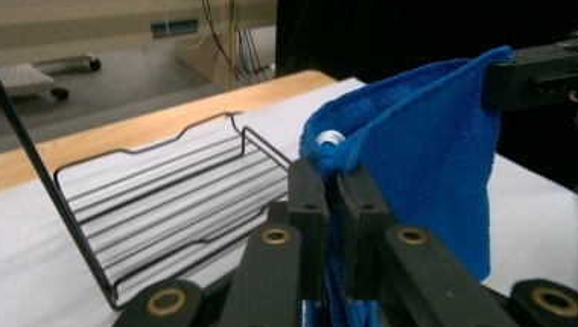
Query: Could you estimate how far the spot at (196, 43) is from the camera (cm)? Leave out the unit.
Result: 157
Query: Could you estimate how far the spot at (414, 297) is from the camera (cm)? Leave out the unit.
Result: 6
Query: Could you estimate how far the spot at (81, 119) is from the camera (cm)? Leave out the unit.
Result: 148
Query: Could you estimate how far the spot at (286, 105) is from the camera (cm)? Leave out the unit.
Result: 54
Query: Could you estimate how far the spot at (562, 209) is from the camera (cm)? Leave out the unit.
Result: 41
